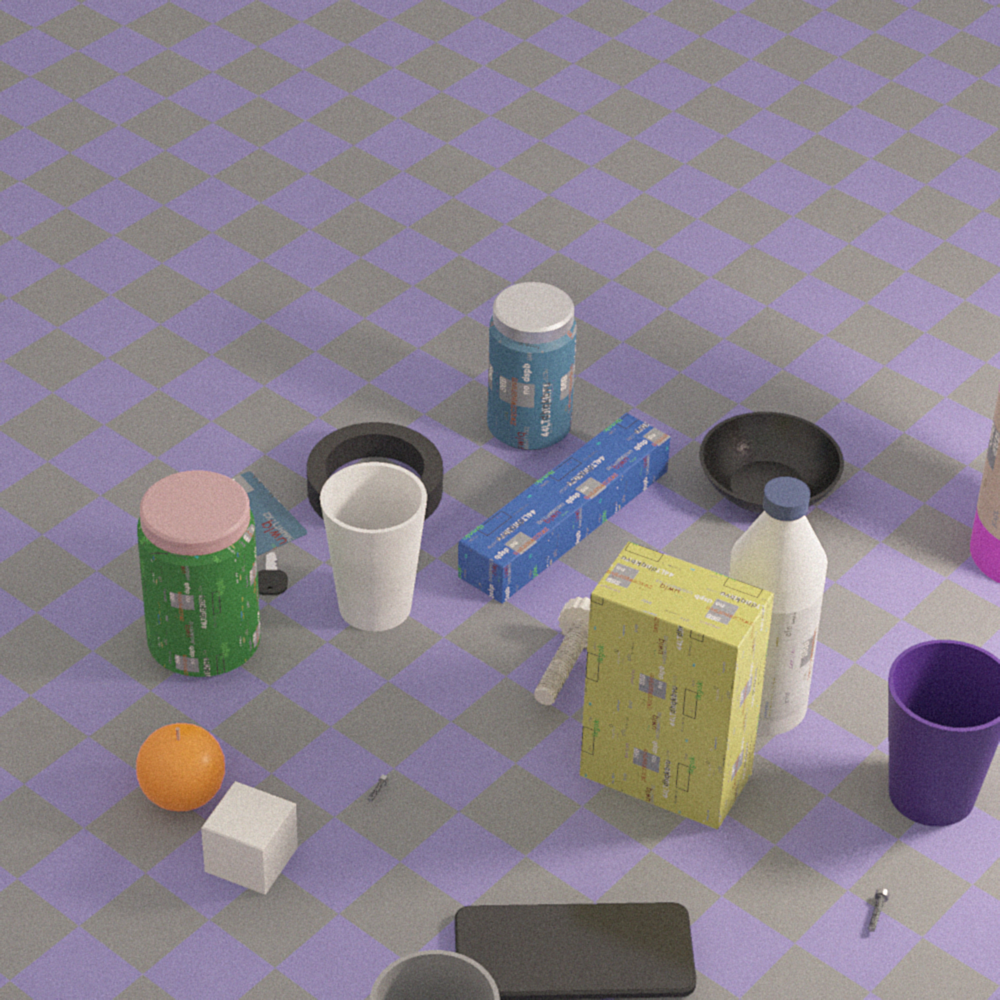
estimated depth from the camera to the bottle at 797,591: 180 cm
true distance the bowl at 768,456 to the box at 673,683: 39 cm
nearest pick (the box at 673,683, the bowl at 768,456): the box
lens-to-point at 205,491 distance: 187 cm
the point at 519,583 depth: 199 cm
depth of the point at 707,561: 202 cm
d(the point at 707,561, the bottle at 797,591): 23 cm
